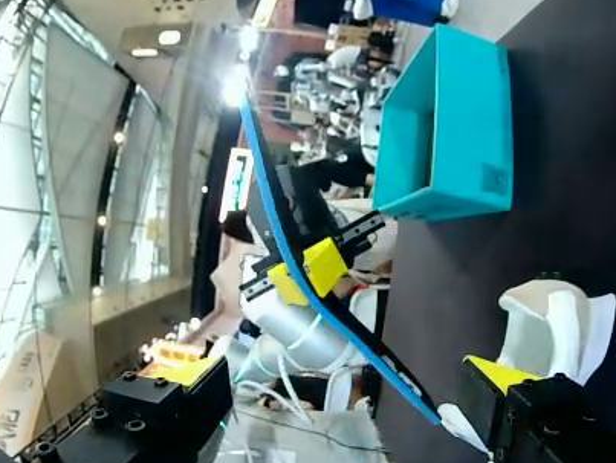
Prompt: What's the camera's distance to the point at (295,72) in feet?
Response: 13.4 feet

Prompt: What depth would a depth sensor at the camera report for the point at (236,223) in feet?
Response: 6.0 feet

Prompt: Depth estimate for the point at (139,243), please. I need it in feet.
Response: 20.3 feet

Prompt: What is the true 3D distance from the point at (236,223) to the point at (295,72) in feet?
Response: 10.2 feet

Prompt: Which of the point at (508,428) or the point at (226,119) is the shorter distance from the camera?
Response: The point at (508,428)

